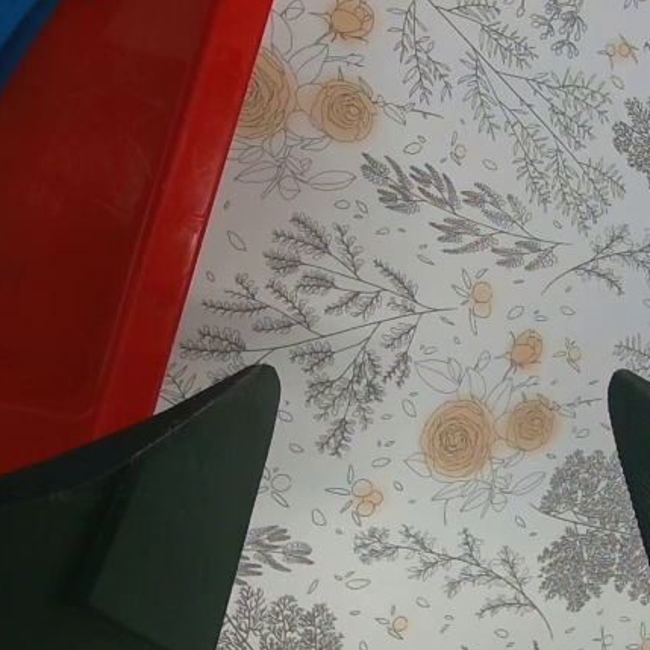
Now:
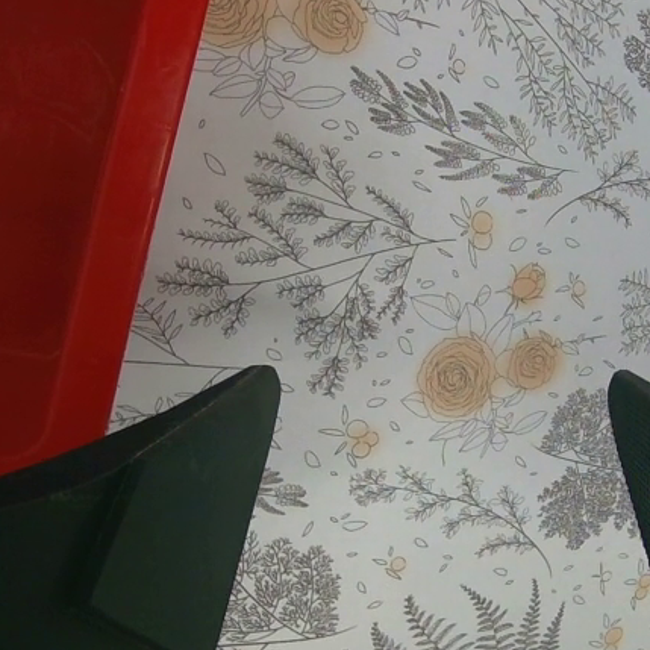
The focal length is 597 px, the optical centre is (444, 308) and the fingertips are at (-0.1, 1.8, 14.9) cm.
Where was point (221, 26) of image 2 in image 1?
[247, 120]
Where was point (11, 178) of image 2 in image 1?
[56, 254]
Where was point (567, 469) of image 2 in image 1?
[566, 530]
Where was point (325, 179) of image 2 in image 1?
[336, 254]
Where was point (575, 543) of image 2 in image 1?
[575, 605]
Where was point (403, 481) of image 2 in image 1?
[406, 539]
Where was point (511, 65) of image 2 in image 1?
[508, 149]
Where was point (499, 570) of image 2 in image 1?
[500, 632]
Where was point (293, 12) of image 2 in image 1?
[311, 107]
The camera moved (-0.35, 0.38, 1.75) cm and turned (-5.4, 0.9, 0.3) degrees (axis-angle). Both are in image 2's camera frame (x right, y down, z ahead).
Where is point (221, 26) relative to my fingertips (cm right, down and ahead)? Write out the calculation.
Same point in image 1: (247, 120)
Lens distortion: small
Corrected for the turn = (247, 120) rotated by (5.4, -0.9, -0.3) degrees = (228, 56)
Shift in y = 56 - 26 = 30 px
Pixels from centre = 56 - 308 = -252 px
Depth = (focal length × move down - pixels from centre × move ahead) / shift = (597 × 0.38 - (-252) × 1.75) / 30 = (226.86 - (-441)) / 30 = 667.86 / 30 = 22.3 cm
Right of the camera ≈ -8.4 cm
Down from the camera ≈ -10.7 cm
Offset = (right, down, depth) - fingertips = (-8.4, -10.7, 22.3) - (-0.1, 1.8, 14.9) = (-8.3, -12.5, 7.4) cm
Between the fingers? no
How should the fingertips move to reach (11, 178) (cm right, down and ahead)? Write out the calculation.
Same point in image 1: (56, 254)
Lens distortion: small
Corrected for the turn = (56, 254) rotated by (5.4, -0.9, -0.3) degrees = (37, 198)
Shift in x = 37 - 11 = 26 px
Pixels from centre = 37 - 444 = -407 px
Depth = (focal length × move right - pixels from centre × move ahead) / shift = (597 × (-0.35) - (-407) × 1.75) / 26 = (-208.95 - (-712.25)) / 26 = 503.3 / 26 = 19.4 cm
Right of the camera ≈ -14.3 cm
Down from the camera ≈ -4.3 cm
Offset = (right, down, depth) - fingertips = (-14.3, -4.3, 19.4) - (-0.1, 1.8, 14.9) = (-14.2, -6.1, 4.5) cm
Between the fingers? no
